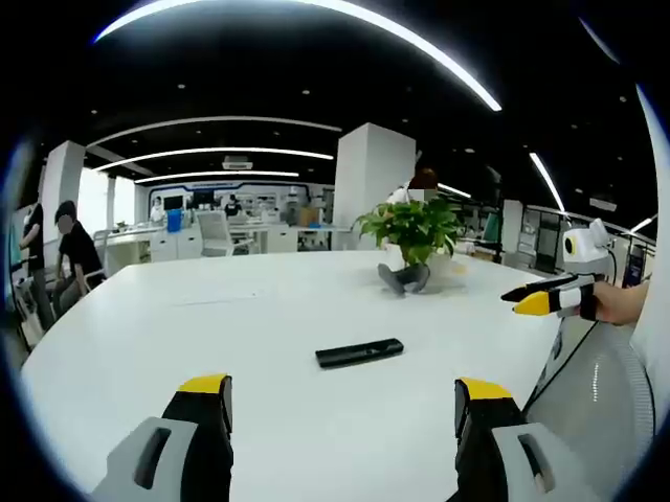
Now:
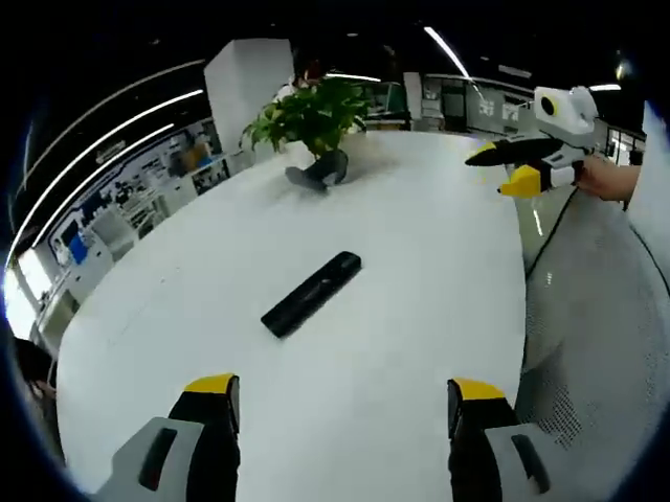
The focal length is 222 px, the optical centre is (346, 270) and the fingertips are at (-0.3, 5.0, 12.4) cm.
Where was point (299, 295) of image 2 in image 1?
[349, 350]
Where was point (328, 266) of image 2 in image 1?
[378, 343]
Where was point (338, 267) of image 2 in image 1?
[385, 346]
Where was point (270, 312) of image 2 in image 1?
[324, 350]
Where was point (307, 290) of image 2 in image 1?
[356, 349]
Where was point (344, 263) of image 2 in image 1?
[391, 346]
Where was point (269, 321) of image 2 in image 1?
[321, 355]
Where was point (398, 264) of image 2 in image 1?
[430, 360]
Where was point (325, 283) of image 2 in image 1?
[371, 352]
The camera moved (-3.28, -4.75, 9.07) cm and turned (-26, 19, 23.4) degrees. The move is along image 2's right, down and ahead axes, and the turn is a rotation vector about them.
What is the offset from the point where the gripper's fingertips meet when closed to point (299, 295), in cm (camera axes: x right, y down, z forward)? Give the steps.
In image 1: (349, 350)
Lens distortion: too large to triangulate
Depth by eye ≈ 26.3 cm
Right of the camera ≈ -5.8 cm
Down from the camera ≈ 3.1 cm
Offset = (right, down, depth) - fingertips = (-5.8, 3.1, 26.3) - (-0.3, 5.0, 12.4) = (-5.5, -1.9, 13.9) cm
Between the fingers? no
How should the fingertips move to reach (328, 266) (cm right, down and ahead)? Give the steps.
In image 1: (378, 343)
Lens distortion: too large to triangulate
Depth by eye ≈ 29.6 cm
Right of the camera = (x - centre x) · depth / focal length = (328 - 346) · 29.6 / 222 = -2.4 cm
Down from the camera = (y - centre y) · depth / focal length = (266 - 270) · 29.6 / 222 = -0.5 cm
Offset = (right, down, depth) - fingertips = (-2.4, -0.5, 29.6) - (-0.3, 5.0, 12.4) = (-2.1, -5.5, 17.2) cm
Between the fingers? no
